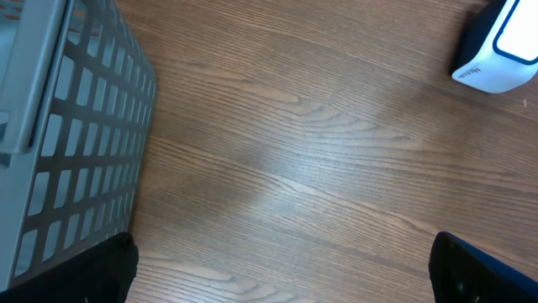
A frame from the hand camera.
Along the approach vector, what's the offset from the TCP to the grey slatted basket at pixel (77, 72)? 10.4 cm.
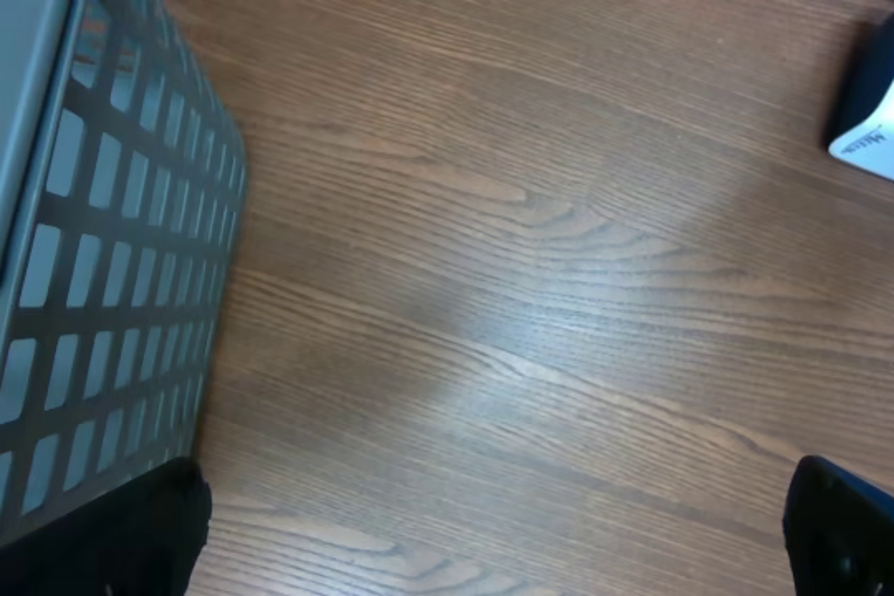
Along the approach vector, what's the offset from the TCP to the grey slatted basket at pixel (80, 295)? 9.3 cm.
